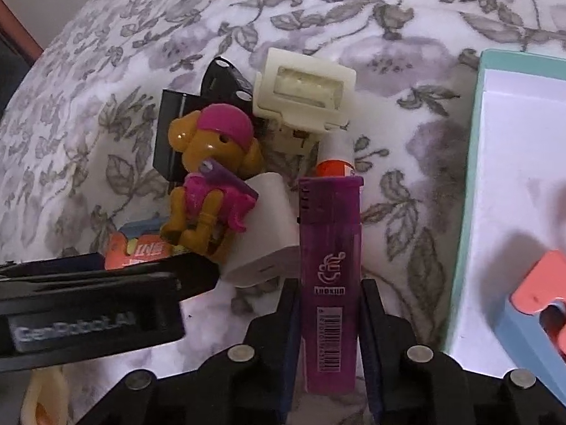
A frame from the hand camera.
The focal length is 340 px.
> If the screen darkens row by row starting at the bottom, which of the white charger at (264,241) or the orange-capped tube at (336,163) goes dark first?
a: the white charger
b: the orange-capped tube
a
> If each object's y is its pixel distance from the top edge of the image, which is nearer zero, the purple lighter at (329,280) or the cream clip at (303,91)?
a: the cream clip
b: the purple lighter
a
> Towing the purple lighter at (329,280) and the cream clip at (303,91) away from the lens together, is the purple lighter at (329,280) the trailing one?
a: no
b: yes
b
